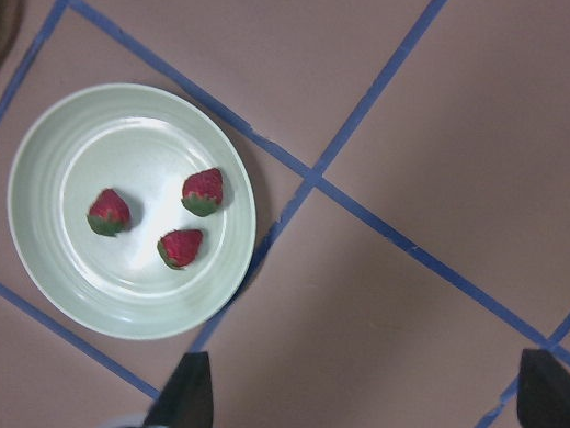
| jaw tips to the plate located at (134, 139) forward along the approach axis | 26.8 centimeters. |
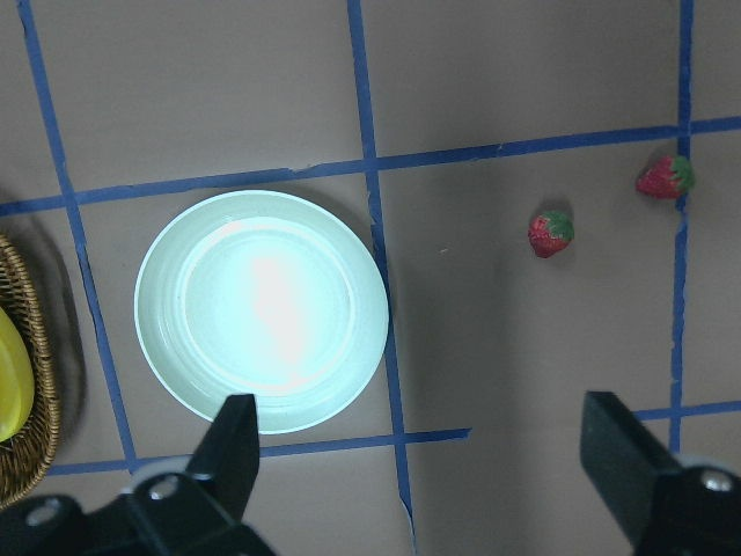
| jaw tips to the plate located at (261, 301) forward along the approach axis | 27.3 centimeters. |
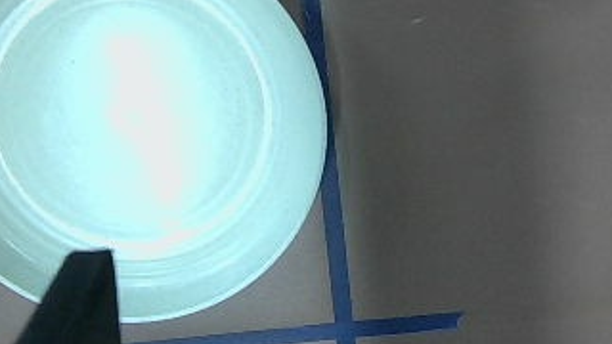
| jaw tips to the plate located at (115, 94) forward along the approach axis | 27.6 centimeters. |
